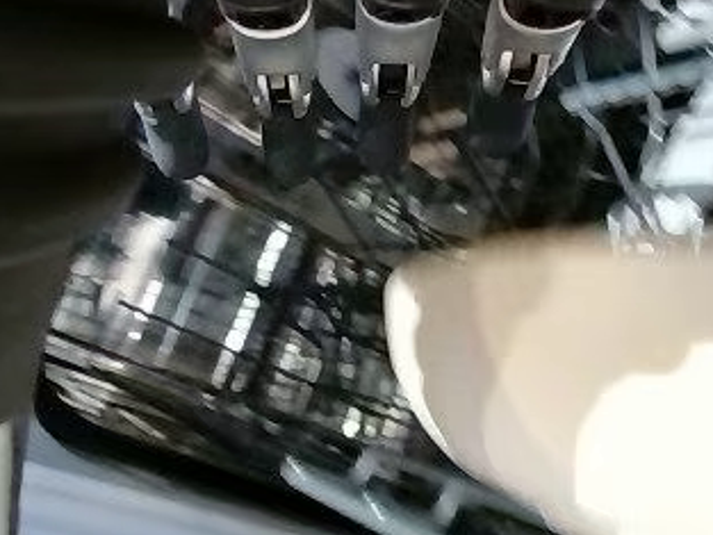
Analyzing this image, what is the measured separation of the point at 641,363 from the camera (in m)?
0.144

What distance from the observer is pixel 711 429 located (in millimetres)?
136

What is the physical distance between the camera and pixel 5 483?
0.072m

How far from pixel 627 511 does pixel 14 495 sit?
0.120 metres

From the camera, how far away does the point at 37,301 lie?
2.46 inches

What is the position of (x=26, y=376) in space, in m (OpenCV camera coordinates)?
(-0.032, 0.011, 0.067)

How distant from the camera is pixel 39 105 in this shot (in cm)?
5.2

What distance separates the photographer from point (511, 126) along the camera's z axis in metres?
0.164

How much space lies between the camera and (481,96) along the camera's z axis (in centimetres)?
16.2

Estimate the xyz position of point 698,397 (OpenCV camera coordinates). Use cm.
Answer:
(6.2, 2.4, 13.7)

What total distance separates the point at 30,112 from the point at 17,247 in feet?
0.035

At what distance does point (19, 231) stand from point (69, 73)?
1.3cm

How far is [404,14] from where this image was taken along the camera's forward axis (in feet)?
0.458

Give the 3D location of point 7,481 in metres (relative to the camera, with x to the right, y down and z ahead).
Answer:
(-0.037, 0.023, 0.072)

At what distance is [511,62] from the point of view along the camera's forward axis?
0.479ft
